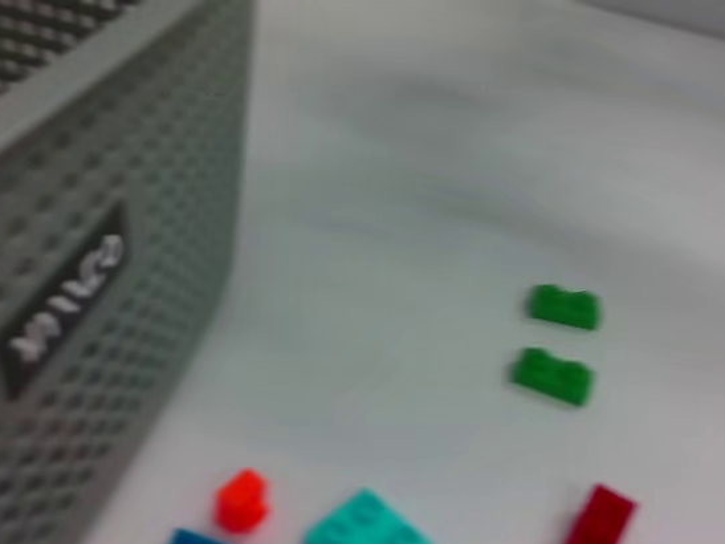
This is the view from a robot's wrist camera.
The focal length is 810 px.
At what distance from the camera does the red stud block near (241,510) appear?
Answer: About 264mm from the camera.
